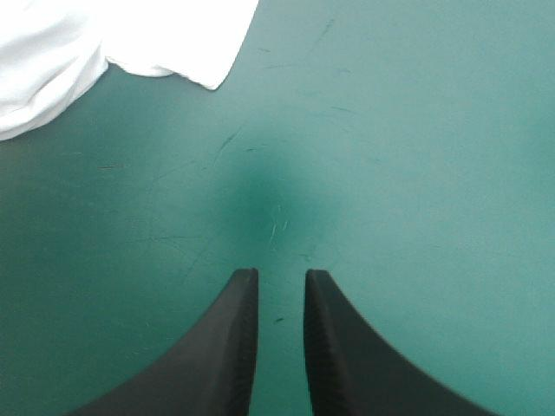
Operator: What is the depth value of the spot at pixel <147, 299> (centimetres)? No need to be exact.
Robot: 25 cm.
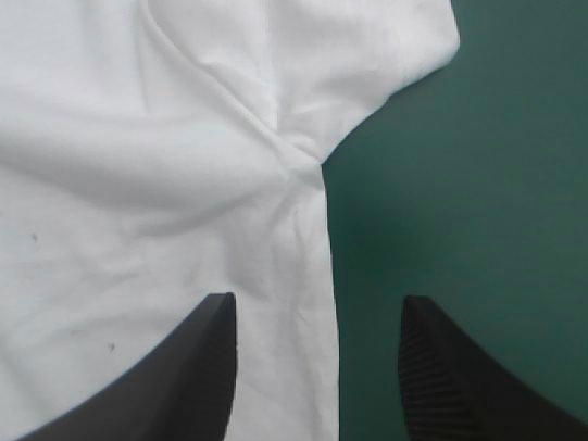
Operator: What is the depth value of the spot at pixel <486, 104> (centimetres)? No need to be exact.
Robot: 20 cm.
